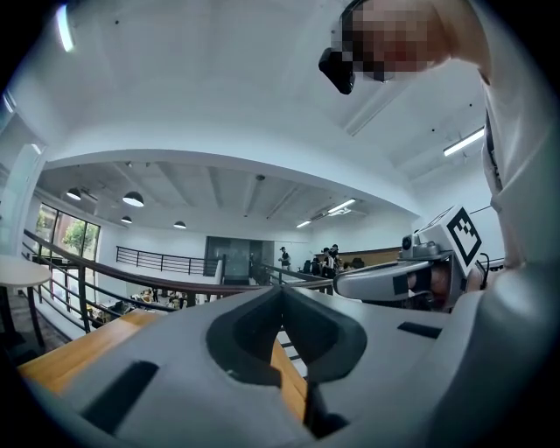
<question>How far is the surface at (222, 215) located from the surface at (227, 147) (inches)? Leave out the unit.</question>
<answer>210.0</answer>
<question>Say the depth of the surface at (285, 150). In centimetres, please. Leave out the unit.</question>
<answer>144.4</answer>
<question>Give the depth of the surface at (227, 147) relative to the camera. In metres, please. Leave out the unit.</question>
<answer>1.203</answer>
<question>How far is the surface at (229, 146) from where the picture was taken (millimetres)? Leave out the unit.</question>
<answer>1214</answer>
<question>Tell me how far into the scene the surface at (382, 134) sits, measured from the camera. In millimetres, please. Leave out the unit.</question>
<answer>2031</answer>
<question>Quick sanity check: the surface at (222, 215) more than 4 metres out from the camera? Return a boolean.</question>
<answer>true</answer>
